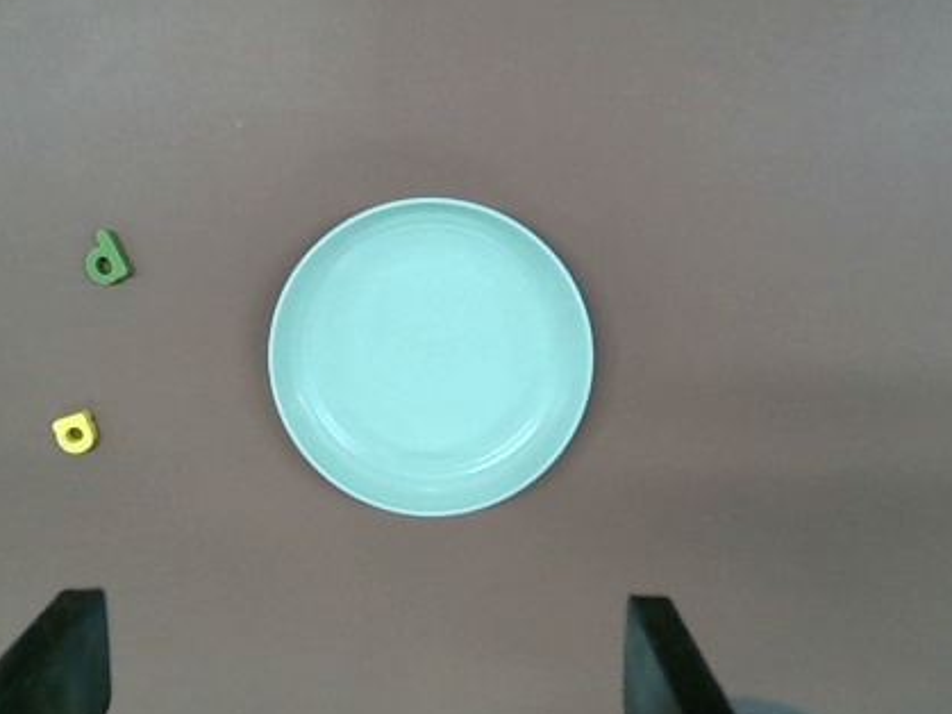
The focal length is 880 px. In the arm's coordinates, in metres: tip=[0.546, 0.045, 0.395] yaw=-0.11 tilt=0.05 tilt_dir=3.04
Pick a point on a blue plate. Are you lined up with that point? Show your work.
Blue plate: pixel (430, 330)
Spot straight below the gripper: (441, 316)
Error right in the image ≈ -0.007 m
Error up in the image ≈ -0.009 m
Image right, in the arm's axes = (cos(yaw), sin(yaw)) = (cos(-0.11), sin(-0.11)) = (0.994, -0.110)
Image up, in the arm's axes = (-sin(yaw), cos(yaw)) = (0.110, 0.994)
Move = error right × image right + error up × image up = -0.007 × (0.994, -0.110) + (-0.009) × (0.110, 0.994) = (-0.008, -0.008) m
Target = tip + move = (0.546, 0.045) + (-0.008, -0.008) = (0.538, 0.037) m
Length of the move = √((-0.008)² + (-0.008)²) = 0.011 m
Lined up (within 0.02 m)? 0.011 < 0.02, so yes
